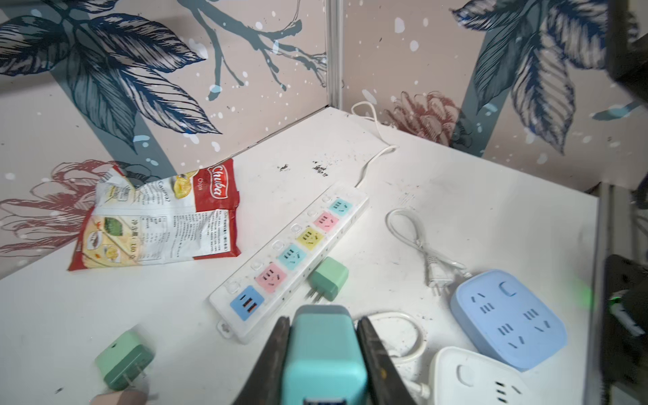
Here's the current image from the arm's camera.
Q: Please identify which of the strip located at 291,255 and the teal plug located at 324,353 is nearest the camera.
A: teal plug
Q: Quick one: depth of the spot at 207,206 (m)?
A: 0.401
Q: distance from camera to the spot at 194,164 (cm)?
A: 58.6
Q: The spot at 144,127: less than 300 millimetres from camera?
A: No.
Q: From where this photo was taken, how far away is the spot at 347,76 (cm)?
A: 77.5
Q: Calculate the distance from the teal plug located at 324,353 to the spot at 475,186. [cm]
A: 53.1
